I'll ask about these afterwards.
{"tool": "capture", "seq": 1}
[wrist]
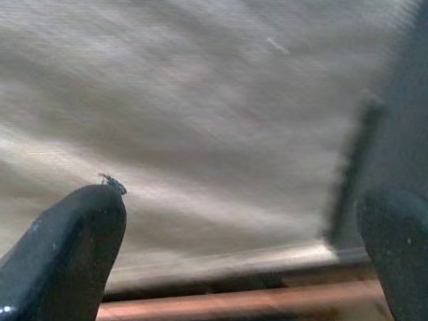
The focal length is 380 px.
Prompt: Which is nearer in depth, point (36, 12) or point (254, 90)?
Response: In the comparison between point (36, 12) and point (254, 90), the closer to the camera is point (36, 12).

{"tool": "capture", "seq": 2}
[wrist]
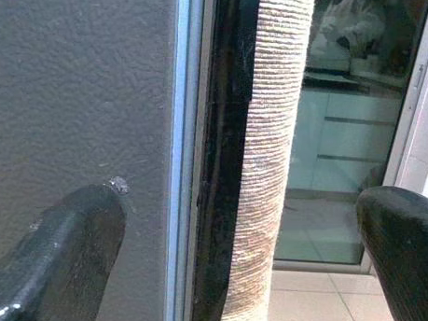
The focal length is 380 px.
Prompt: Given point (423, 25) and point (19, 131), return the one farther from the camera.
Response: Between point (423, 25) and point (19, 131), the one lying at greater depth is point (423, 25).

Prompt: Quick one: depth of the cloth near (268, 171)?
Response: The distance between the lens and the cloth near (268, 171) is 13.5 centimetres.

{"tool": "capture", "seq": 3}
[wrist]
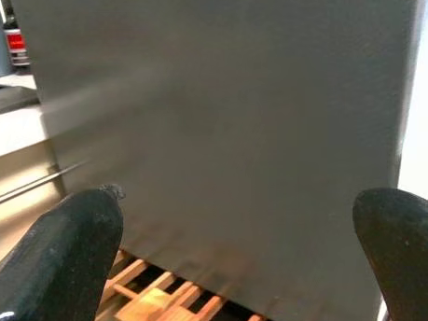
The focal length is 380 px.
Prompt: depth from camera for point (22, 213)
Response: Looking through the camera, point (22, 213) is about 50.8 centimetres away.

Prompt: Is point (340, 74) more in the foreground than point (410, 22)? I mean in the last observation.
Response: No.

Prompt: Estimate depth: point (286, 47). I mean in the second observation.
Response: Judging by eye, point (286, 47) is 12.0 centimetres from the camera.

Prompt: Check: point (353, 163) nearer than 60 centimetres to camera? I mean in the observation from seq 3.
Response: Yes.

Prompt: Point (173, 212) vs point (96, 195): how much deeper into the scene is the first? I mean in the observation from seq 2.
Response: From the viewpoint, point (173, 212) is farther than point (96, 195) by approximately 3.7 centimetres.

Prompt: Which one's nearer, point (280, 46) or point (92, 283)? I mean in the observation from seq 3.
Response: Between point (280, 46) and point (92, 283), the one that comes first in depth is point (92, 283).

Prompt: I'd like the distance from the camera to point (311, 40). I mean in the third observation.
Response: From where the picture was taken, point (311, 40) is about 23.7 centimetres away.

